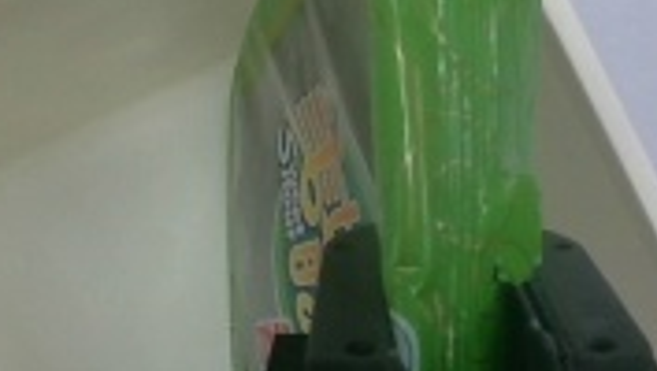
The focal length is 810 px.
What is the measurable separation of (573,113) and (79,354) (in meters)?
0.14

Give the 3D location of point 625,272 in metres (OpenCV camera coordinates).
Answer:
(0.058, 0.017, 0.152)

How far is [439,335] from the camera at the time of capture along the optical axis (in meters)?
0.08

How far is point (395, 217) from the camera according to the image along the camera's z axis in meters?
0.09

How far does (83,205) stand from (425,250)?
14.6 centimetres

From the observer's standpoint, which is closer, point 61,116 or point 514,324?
point 514,324

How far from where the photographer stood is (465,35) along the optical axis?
0.09 metres

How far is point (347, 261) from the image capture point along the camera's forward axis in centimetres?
9.3

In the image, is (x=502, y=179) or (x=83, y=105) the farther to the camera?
(x=83, y=105)

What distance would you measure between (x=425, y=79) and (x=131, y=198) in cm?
14.1

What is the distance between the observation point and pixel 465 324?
0.09m

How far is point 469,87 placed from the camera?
8.6 cm

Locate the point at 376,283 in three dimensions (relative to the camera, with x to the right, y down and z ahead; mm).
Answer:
(5, 11, 88)

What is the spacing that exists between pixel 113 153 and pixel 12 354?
0.187 feet

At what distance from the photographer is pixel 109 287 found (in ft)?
0.69

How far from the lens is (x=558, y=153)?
0.16 metres
